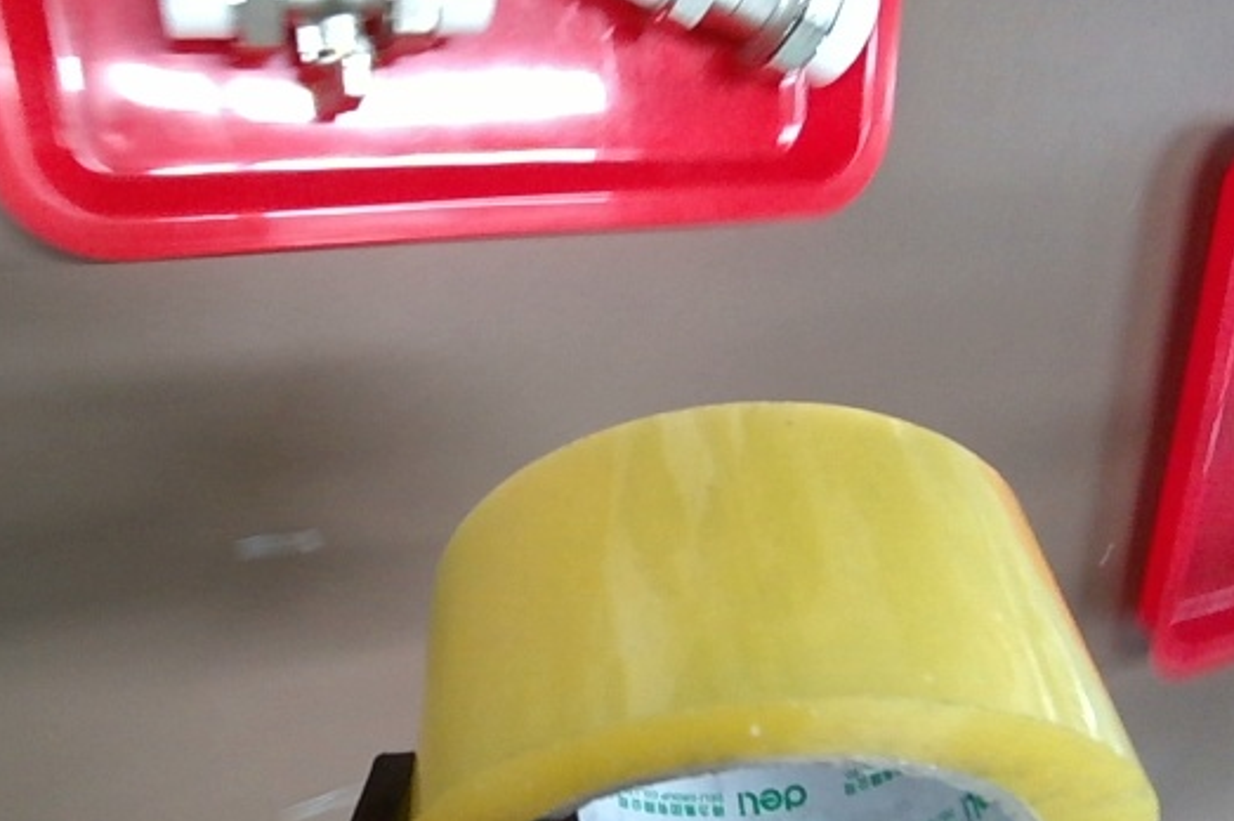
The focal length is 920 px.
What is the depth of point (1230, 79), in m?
0.476
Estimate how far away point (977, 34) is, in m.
0.414
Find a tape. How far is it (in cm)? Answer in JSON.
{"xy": [768, 640], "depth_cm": 10.4}
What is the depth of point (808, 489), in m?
0.117
